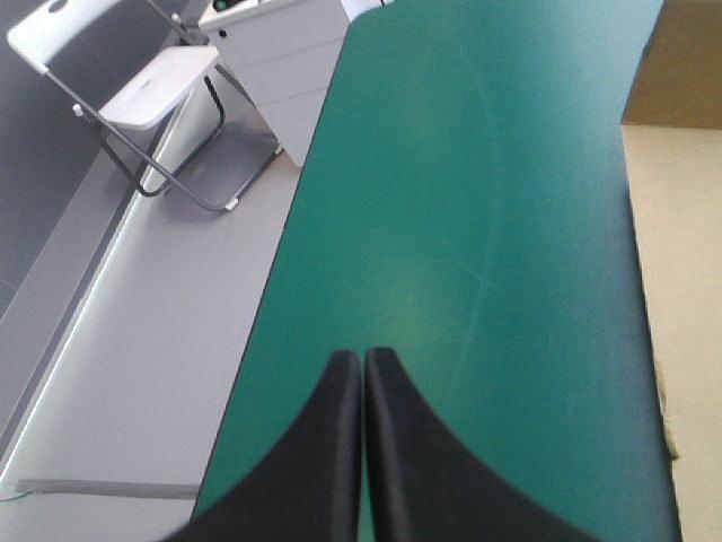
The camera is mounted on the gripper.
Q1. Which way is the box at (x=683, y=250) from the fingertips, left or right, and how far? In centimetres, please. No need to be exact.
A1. Right 19 centimetres

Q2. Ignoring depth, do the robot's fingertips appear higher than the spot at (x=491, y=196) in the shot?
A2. No

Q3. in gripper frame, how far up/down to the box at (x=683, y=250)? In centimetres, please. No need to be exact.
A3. Down 5 centimetres

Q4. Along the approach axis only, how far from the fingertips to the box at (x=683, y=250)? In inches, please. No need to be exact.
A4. Approx. 8 inches

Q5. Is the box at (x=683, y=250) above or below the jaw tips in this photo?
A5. Above

